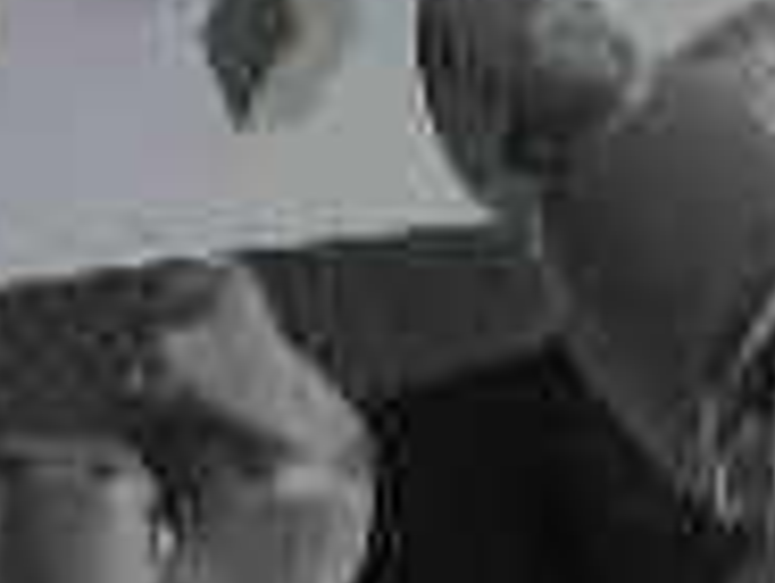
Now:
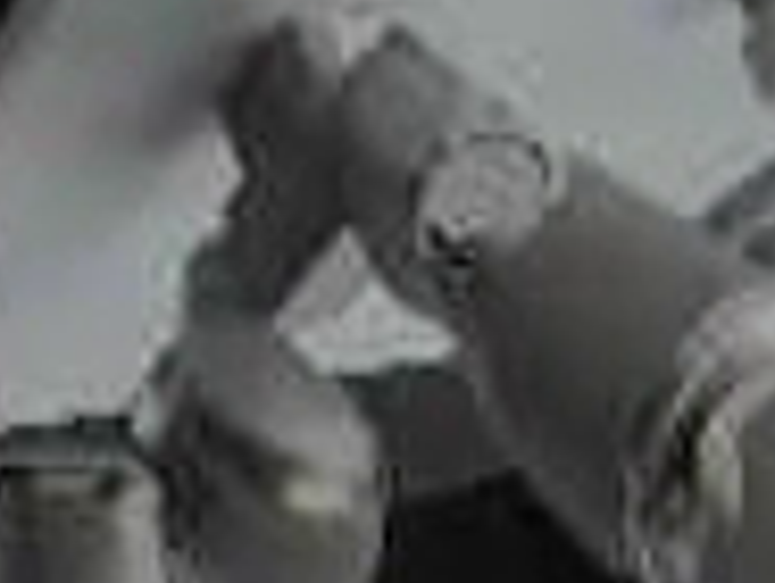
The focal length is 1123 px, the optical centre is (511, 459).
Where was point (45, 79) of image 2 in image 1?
out of view
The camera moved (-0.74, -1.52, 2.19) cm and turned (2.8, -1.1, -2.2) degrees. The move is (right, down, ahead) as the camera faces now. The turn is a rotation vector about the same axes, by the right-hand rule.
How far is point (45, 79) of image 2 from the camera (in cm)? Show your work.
Same point in image 1: out of view, so can't triangulate
Depth ≈ 10.7 cm
